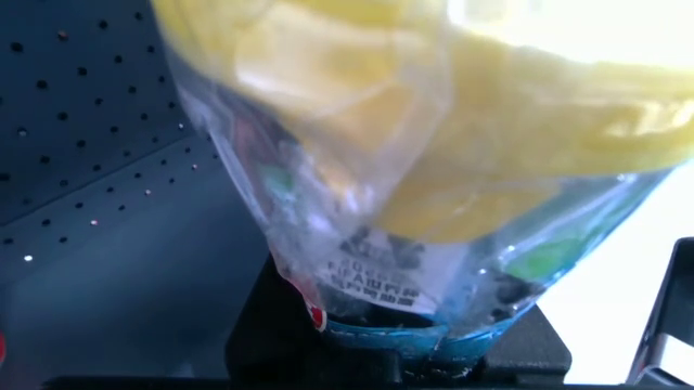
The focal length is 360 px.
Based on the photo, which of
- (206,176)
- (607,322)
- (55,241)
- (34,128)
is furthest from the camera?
(607,322)

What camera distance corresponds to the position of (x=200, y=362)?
252 mm

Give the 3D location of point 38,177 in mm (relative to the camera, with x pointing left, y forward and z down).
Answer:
(221, 249, -16)

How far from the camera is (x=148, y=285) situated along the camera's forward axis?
288 mm

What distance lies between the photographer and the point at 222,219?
338 millimetres

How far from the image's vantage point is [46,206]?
263mm

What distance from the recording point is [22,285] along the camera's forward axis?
0.275 m

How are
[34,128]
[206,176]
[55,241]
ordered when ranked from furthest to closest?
1. [206,176]
2. [55,241]
3. [34,128]

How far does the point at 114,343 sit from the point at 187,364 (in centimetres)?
5.7

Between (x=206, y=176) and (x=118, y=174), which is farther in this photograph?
(x=206, y=176)

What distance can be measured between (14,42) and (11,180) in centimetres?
9.2

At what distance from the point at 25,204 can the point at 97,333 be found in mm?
107

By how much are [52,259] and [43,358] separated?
79 millimetres

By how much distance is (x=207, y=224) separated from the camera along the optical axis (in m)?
0.331

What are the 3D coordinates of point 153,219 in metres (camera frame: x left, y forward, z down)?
(0.181, 0.328, 0.018)

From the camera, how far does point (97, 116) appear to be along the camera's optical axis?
25.6 centimetres

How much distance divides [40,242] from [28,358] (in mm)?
84

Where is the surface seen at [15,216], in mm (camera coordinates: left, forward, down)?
(239, 251, 12)

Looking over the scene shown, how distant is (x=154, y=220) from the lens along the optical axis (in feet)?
1.074

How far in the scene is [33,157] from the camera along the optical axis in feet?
0.786

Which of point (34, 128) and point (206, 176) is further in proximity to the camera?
point (206, 176)

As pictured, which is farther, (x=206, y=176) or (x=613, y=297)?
(x=613, y=297)

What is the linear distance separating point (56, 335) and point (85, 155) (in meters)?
0.134
